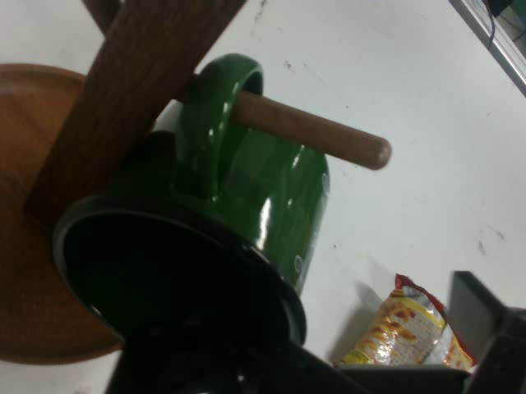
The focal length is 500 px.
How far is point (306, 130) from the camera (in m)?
0.14
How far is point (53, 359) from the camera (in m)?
0.22
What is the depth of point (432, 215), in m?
0.42
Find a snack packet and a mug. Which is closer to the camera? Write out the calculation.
Snack packet: pixel (409, 332), depth ≈ 31.4 cm
Mug: pixel (203, 226), depth ≈ 14.1 cm
Depths: 14.1 < 31.4
Closer: mug
